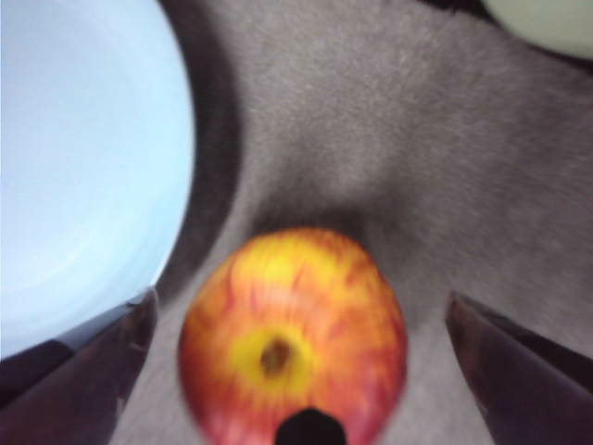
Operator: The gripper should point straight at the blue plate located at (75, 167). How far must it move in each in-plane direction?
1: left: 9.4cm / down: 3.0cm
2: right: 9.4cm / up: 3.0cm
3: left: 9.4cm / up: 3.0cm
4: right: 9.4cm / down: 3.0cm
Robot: 3: left: 9.4cm / up: 3.0cm
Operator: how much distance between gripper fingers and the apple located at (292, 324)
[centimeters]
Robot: 2.3cm
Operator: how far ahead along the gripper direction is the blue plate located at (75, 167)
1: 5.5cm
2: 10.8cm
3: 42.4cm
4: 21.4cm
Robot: 1: 5.5cm
